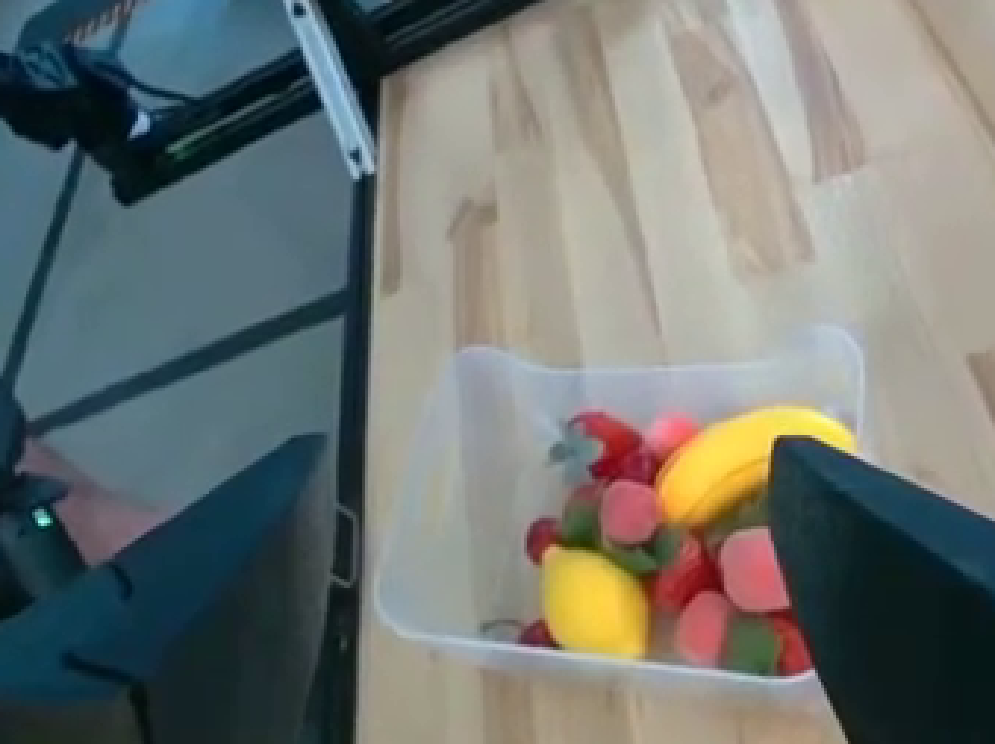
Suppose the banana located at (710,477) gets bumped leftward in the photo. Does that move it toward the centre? Yes
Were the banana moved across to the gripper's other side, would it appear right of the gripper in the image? No
